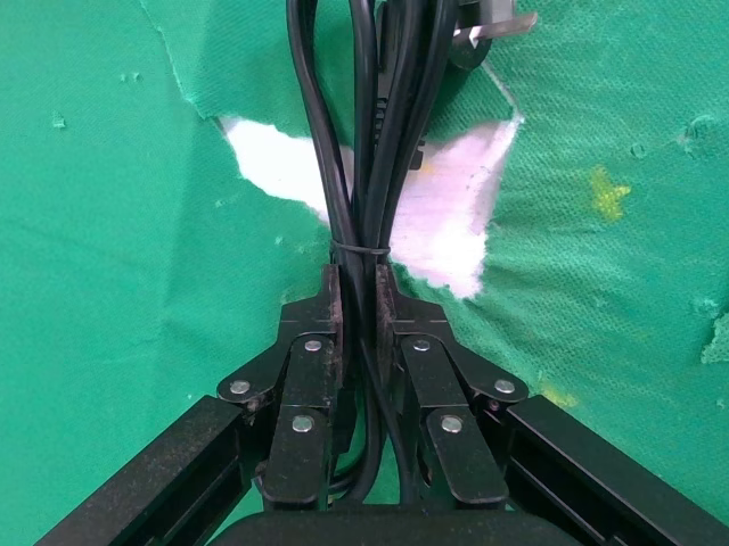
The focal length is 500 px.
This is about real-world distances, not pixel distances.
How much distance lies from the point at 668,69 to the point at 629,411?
0.114m

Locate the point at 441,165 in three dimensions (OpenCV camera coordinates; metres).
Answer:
(0.027, -0.039, 0.181)

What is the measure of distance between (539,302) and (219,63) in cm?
15.2

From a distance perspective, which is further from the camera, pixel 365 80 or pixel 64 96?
pixel 64 96

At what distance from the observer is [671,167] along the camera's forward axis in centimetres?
16.7

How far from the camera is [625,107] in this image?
0.551ft

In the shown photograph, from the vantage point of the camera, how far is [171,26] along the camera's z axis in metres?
0.195

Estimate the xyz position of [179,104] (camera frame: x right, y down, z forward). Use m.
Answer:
(-0.076, -0.069, 0.199)

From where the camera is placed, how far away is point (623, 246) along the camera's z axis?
0.564 ft

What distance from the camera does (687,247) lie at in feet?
0.552

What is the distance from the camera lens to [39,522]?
9.27 inches

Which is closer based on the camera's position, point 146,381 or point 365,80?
point 365,80

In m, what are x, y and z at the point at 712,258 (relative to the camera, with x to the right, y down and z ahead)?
(0.112, -0.005, 0.167)

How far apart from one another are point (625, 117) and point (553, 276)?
5.7cm

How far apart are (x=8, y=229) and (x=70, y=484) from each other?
0.416 feet

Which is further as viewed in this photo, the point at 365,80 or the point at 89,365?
the point at 89,365

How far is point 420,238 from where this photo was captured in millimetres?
185

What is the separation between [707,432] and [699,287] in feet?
0.162

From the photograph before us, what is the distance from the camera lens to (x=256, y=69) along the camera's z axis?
0.190 meters

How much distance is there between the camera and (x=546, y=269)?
0.581ft

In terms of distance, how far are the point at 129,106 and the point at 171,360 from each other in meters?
0.110
